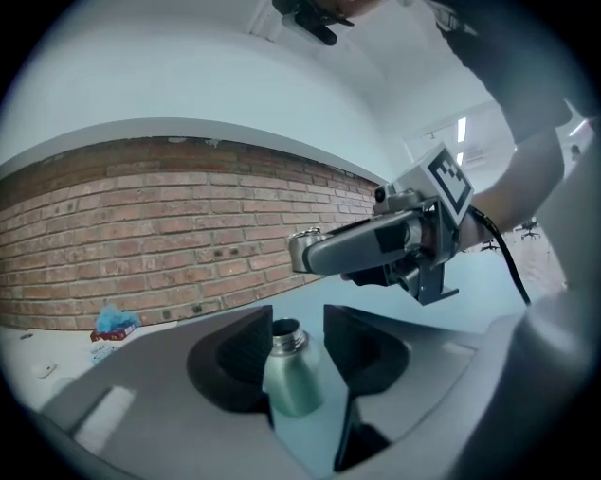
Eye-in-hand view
How much further away from here is the point at (222, 233) than the point at (300, 246)? Give it in centimetres.
Answer: 35.8
How much further away from here is the point at (350, 213) than the point at (408, 264)? Give it in centimetres.
Answer: 81.9
How much further away from here is the point at (305, 278) than the point at (336, 251)? Give it in centimetres.
Answer: 56.7
Say the depth of the point at (229, 293). Give it in centimetres.
Answer: 46.4
Work out how far the point at (408, 264) is from the point at (229, 293). Give it in centimetres.
Answer: 52.5
